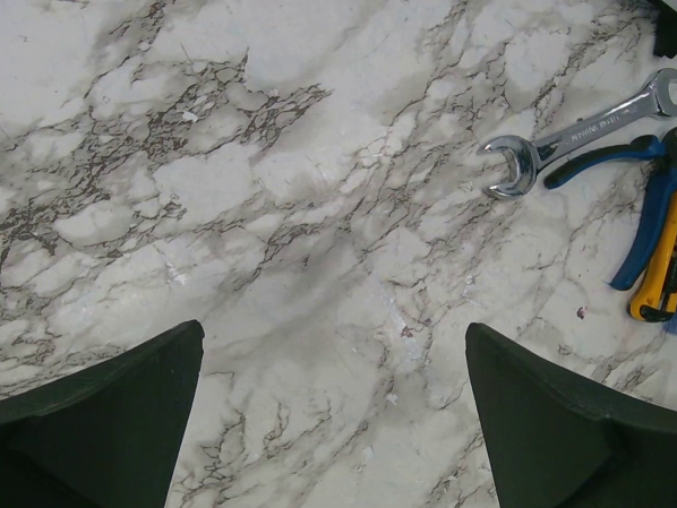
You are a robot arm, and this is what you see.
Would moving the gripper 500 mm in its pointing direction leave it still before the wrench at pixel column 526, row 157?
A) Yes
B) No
B
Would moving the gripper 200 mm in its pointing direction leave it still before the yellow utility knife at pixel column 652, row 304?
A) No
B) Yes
A
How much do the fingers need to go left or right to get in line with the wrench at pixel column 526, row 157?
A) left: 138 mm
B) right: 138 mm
B
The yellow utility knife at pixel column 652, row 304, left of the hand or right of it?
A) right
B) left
A
